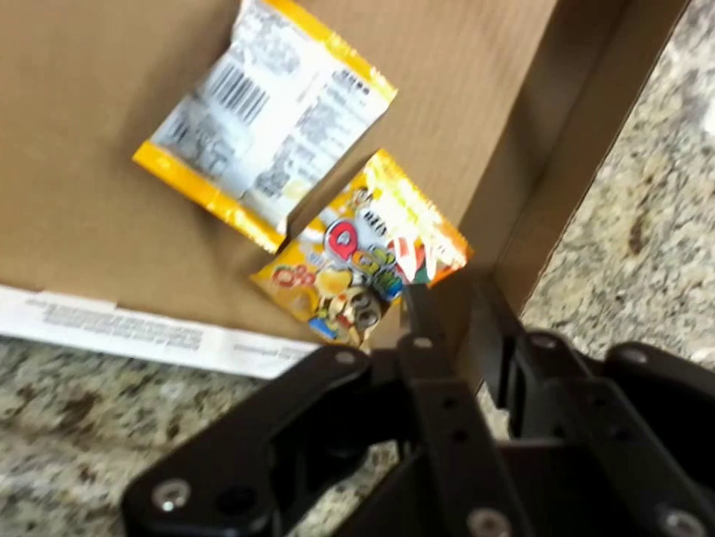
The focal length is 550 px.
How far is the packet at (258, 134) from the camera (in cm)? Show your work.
True size ≈ 11.1 cm
Opposite edges: (207, 208), (330, 31)
Size in pixels = √((330 - 207)² + (208 - 31)²) = 216 px
Depth = focal length · true size / size in pixels = 550 · 11.1 / 216 = 28.3 cm
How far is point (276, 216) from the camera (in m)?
0.304
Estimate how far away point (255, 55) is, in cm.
26.2
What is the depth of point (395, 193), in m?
0.319
